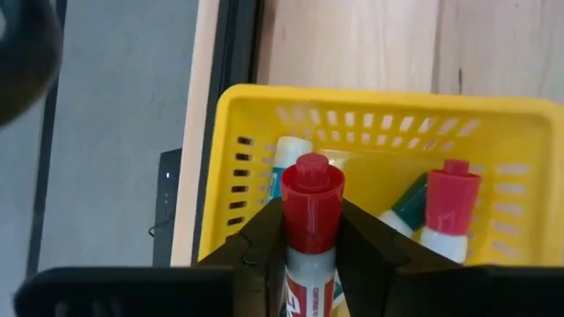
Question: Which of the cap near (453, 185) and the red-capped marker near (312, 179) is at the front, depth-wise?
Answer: the red-capped marker

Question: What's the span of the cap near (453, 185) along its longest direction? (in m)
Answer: 0.028 m

